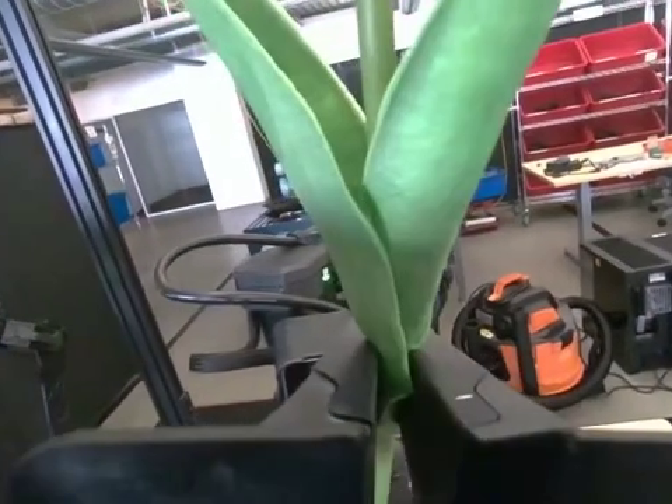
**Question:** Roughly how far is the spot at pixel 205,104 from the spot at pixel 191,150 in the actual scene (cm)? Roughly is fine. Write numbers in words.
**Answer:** Fifty-one centimetres

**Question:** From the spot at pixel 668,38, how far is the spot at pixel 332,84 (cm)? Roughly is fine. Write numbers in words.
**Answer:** Four hundred sixty-two centimetres

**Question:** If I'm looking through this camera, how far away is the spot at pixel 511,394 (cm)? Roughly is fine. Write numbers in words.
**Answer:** Seven centimetres

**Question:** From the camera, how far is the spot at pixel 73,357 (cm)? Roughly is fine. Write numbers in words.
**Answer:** Two hundred fifty-four centimetres

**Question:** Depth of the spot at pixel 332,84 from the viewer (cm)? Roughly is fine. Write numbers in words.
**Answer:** Nine centimetres

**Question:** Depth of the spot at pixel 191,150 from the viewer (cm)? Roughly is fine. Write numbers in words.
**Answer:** Four hundred eighty-eight centimetres

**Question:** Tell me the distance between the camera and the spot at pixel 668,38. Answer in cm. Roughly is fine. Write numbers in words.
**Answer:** Three hundred fifty centimetres

